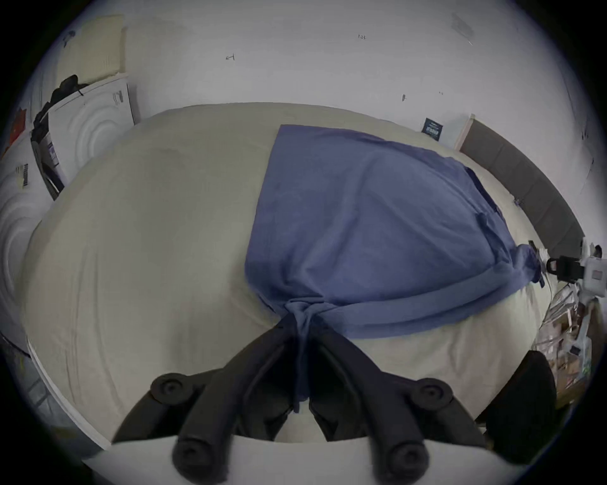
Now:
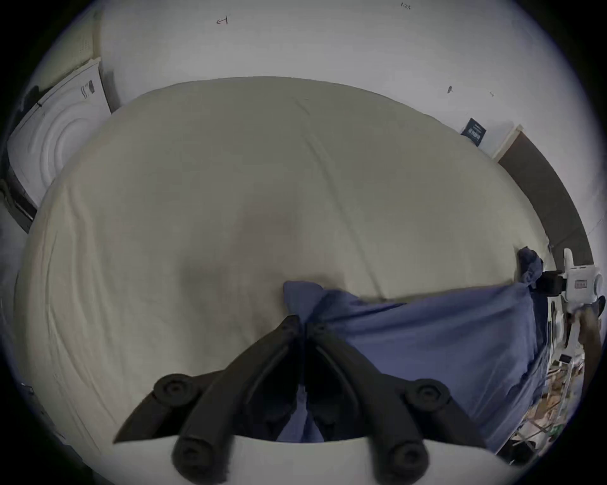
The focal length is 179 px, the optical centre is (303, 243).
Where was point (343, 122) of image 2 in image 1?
[320, 122]
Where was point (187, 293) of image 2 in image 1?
[252, 161]
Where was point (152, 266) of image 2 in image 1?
[230, 157]
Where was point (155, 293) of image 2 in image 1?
[233, 163]
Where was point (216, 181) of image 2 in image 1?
[259, 137]
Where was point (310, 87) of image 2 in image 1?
[298, 108]
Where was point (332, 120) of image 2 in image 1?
[313, 122]
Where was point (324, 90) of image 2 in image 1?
[307, 109]
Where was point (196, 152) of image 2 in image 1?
[241, 130]
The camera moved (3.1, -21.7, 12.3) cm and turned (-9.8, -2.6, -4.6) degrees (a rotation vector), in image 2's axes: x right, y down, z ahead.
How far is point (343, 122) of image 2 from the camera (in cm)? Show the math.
In image 1: (320, 122)
Lens distortion: too large to triangulate
Depth ~ 26.8 cm
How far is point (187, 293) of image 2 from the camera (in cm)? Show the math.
In image 1: (252, 161)
Lens distortion: too large to triangulate
Depth ~ 11.4 cm
